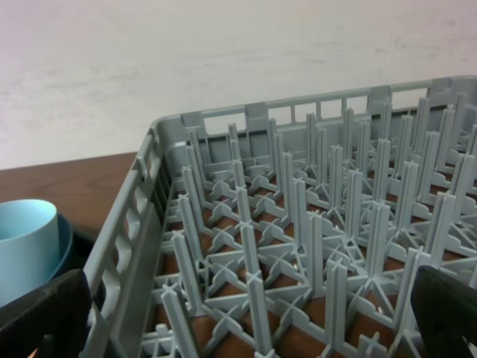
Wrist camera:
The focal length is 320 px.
Q1. Scanning the camera image from right to left, does the light blue cup show up later than the gripper?
A1. Yes

Q2. When laying out callouts, which side of the light blue cup, left or right, is nearer the gripper?
A2. Right

